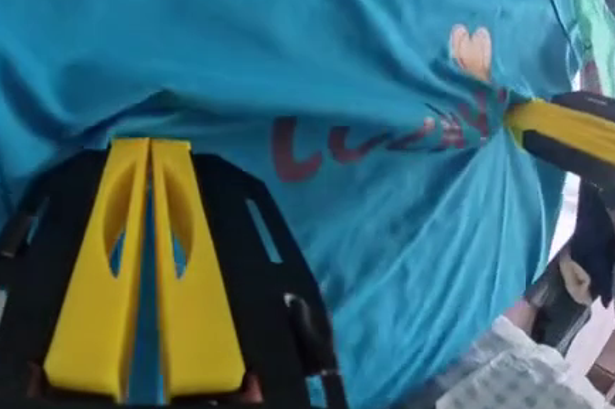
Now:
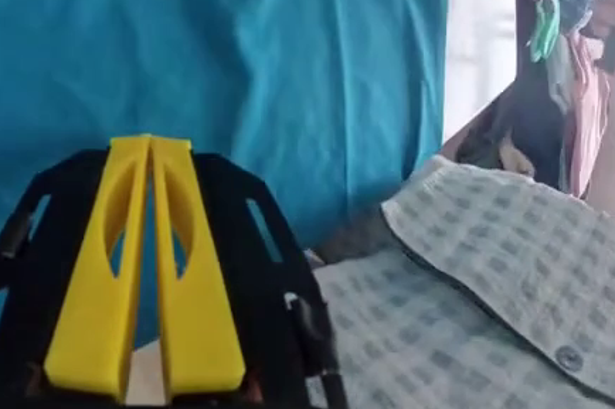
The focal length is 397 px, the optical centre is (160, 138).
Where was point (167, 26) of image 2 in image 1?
[358, 293]
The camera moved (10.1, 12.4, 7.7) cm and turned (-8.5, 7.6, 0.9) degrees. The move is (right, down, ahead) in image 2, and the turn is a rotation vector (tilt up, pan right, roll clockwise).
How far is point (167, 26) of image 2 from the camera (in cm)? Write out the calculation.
Same point in image 1: (358, 293)
Lens distortion: too large to triangulate
Estimated depth ≈ 19.8 cm
